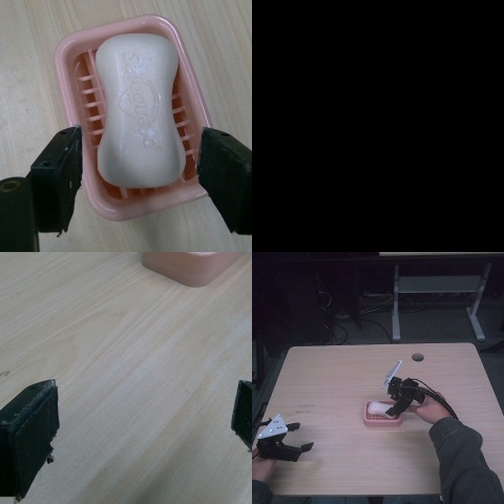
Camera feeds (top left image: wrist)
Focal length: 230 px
**Question:** is the dish at (64, 63) closer than 10 inches to the camera
**Answer:** yes

**Question:** How far are the dish at (64, 63) and pixel (52, 51) from each other? Use inches. Number only.
**Answer:** 1.7

**Question:** Can you tell how far pixel (11, 133) is from the camera? Use inches. Number only.
**Answer:** 6.5

**Question:** What depth does the camera see pixel (127, 118) at? Use inches. Number only.
**Answer:** 4.9

**Question:** How much distance separates the camera from pixel (27, 91)? Use inches. Number only.
**Answer:** 6.7

**Question:** Tell me: pixel (52, 51) or the white soap bar at (140, 110), which is nearer the camera?
**Answer:** white soap bar at (140, 110)

